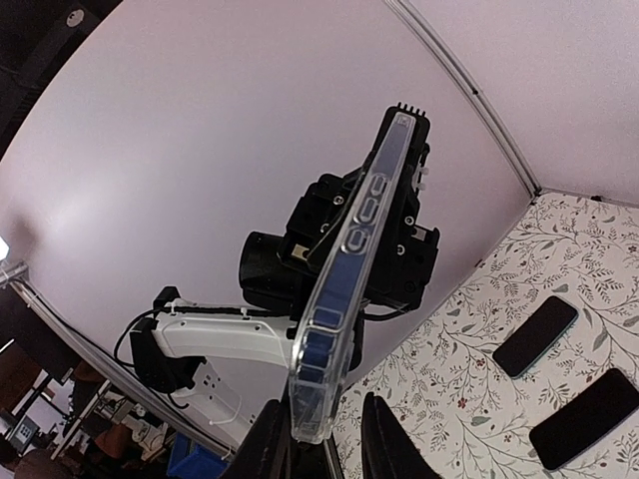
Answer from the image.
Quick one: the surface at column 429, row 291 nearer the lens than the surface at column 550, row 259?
Nope
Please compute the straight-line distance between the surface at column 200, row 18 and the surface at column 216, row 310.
Measured in 3D, the distance from the surface at column 200, row 18 to the surface at column 216, row 310 is 54.6 cm.
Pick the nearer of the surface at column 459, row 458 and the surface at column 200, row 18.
The nearer to the camera, of the surface at column 459, row 458 and the surface at column 200, row 18, is the surface at column 459, row 458.
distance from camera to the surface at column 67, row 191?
The estimated depth of the surface at column 67, row 191 from the camera is 56.5 cm.
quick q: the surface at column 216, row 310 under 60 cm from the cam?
Yep
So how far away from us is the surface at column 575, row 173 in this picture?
The camera is separated from the surface at column 575, row 173 by 55.6 cm.
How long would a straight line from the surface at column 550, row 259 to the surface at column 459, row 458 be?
Between the surface at column 550, row 259 and the surface at column 459, row 458, the distance is 37.8 cm.
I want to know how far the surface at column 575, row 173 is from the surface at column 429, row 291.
The surface at column 575, row 173 and the surface at column 429, row 291 are 42.1 cm apart.
